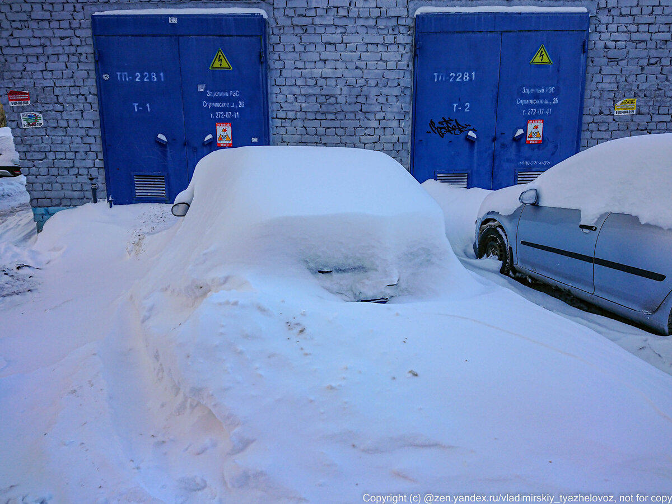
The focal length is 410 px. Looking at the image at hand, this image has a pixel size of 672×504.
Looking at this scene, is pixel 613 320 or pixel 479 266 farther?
pixel 479 266

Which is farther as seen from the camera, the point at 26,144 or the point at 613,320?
the point at 26,144

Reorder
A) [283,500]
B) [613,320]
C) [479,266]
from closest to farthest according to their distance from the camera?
[283,500] → [613,320] → [479,266]

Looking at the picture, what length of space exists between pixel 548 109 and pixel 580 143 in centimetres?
77

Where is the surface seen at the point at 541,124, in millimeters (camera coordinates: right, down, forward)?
(3277, -2034, 6543)

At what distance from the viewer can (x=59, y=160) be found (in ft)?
21.1

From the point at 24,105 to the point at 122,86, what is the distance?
1512 mm

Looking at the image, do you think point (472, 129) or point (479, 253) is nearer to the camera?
point (479, 253)

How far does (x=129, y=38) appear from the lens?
6090 mm

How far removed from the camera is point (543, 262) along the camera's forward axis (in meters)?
3.60

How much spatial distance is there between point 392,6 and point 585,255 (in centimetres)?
493

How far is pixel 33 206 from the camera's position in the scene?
21.4 feet

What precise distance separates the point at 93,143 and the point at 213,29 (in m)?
2.56

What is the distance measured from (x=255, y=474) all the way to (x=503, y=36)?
273 inches

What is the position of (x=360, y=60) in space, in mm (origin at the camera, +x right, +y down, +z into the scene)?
(385, -2964, 6332)

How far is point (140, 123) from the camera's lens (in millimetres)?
6336

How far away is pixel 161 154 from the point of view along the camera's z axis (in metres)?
6.45

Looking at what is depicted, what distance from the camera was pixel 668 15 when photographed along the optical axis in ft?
20.6

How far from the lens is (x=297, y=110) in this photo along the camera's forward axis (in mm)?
6469

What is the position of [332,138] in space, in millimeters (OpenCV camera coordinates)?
(-50, -1834, 6594)

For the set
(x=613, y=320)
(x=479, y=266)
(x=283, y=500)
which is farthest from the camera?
(x=479, y=266)

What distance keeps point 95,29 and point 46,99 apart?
4.30 feet

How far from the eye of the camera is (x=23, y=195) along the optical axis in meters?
9.52
